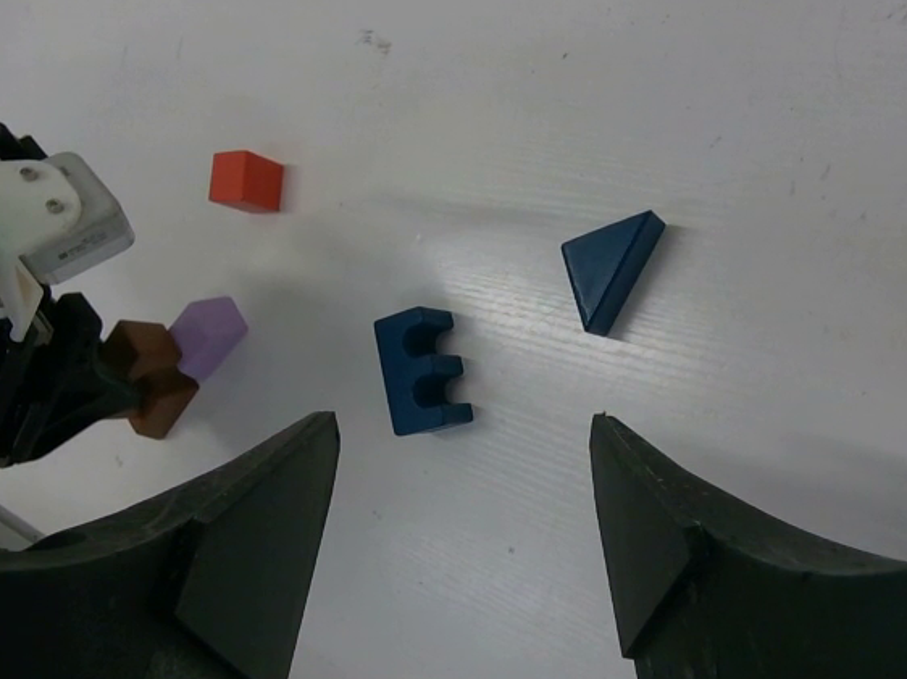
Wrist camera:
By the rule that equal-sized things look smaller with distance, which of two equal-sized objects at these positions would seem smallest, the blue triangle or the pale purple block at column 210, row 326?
the pale purple block

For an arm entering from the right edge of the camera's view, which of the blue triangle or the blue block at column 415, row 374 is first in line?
the blue triangle

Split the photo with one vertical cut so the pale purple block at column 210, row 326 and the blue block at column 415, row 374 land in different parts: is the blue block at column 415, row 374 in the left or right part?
right

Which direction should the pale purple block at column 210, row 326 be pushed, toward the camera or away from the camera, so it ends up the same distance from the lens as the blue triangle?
toward the camera

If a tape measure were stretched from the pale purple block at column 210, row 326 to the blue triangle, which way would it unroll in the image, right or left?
right

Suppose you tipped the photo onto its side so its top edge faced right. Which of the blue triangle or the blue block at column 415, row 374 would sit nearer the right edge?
the blue triangle

